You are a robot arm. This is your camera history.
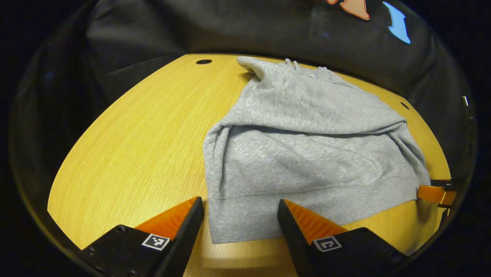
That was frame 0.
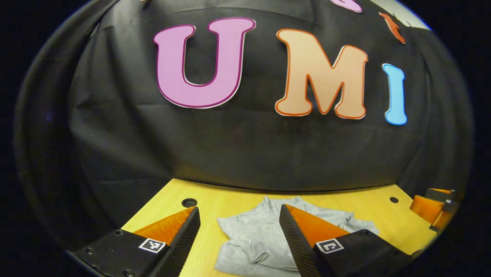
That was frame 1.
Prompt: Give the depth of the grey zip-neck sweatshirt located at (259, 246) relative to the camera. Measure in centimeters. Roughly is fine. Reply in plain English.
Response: The grey zip-neck sweatshirt located at (259, 246) is at a depth of 29 cm.

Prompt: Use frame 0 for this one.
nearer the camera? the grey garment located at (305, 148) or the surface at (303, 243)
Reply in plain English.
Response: Of the grey garment located at (305, 148) and the surface at (303, 243), nearest the camera position is the surface at (303, 243).

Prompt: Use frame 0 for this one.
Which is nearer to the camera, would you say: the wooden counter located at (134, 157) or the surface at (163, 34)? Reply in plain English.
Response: Between the surface at (163, 34) and the wooden counter located at (134, 157), the nearer to the camera turns out to be the wooden counter located at (134, 157).

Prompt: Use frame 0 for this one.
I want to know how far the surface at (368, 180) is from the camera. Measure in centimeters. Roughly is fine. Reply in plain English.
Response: The depth of the surface at (368, 180) is 15 cm.

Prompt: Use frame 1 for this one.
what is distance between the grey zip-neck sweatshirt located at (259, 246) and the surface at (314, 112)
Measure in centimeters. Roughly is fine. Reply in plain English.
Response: Between the grey zip-neck sweatshirt located at (259, 246) and the surface at (314, 112), the distance is 41 cm.

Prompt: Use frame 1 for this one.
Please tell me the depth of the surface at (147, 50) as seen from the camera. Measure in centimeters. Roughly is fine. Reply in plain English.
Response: The estimated depth of the surface at (147, 50) from the camera is 36 cm.

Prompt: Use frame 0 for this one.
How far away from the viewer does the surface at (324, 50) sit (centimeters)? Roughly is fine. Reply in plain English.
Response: As far as I can tell, the surface at (324, 50) is 42 cm from the camera.

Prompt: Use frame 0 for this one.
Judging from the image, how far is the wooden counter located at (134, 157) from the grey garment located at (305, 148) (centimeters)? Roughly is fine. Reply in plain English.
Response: The grey garment located at (305, 148) lies at a distance from the wooden counter located at (134, 157) of about 23 cm.

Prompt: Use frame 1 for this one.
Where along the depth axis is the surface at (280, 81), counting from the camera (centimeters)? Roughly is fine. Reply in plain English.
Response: The range from the camera to the surface at (280, 81) is 38 cm.

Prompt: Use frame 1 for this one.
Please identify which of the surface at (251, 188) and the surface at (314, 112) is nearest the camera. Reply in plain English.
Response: Of the surface at (251, 188) and the surface at (314, 112), the camera is closer to the surface at (314, 112).

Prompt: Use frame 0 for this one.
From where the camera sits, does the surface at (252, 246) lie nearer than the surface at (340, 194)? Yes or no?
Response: yes

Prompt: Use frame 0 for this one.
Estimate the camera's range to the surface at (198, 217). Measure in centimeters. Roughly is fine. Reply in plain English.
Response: Relative to the camera, the surface at (198, 217) sits at a depth of 12 cm.

